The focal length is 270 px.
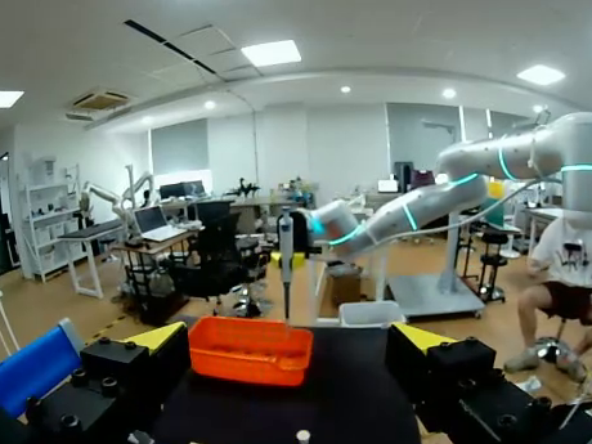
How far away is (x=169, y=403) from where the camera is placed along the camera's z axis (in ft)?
1.453

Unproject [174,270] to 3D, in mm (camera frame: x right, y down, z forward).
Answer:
(-851, 343, 1763)

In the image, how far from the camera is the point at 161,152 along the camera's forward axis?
18.975 ft

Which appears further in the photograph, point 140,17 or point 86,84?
point 86,84

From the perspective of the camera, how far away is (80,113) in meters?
3.245

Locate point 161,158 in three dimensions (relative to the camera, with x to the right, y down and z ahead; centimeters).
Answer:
(-317.7, -151.5, 581.4)

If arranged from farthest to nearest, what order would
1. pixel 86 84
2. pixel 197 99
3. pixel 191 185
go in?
pixel 191 185 → pixel 197 99 → pixel 86 84

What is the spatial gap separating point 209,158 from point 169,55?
11.030 feet

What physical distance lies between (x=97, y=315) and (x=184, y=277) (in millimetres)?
1367

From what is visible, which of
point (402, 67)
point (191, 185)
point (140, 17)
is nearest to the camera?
point (140, 17)

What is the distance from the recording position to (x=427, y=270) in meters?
2.990

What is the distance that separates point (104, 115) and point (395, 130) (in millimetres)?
5577

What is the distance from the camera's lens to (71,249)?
3.547 metres

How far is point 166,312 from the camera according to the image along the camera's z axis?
90.28 inches

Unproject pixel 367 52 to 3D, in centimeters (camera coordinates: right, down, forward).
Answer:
(87.1, -203.7, 274.3)

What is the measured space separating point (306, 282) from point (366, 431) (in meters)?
2.629

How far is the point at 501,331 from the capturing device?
63.14 inches

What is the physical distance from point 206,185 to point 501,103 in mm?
6400

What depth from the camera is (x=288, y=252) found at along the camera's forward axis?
1.701 feet

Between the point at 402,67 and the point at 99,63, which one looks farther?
the point at 402,67

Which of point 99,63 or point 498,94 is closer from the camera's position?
point 99,63

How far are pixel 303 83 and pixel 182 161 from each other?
3465mm

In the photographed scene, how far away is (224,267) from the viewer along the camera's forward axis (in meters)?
1.921
